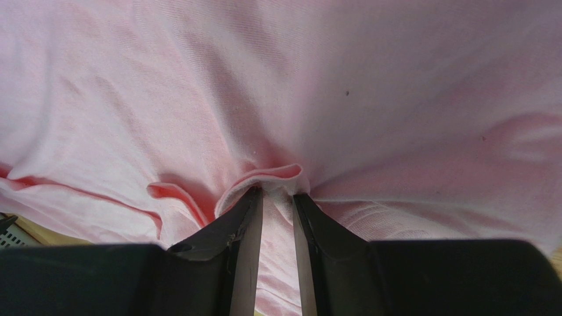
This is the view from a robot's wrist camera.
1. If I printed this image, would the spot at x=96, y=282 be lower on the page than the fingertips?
Yes.
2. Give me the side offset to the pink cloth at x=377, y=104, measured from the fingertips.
Probably 0.035 m right.
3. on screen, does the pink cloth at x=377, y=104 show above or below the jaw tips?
In the photo, the pink cloth at x=377, y=104 is above the jaw tips.
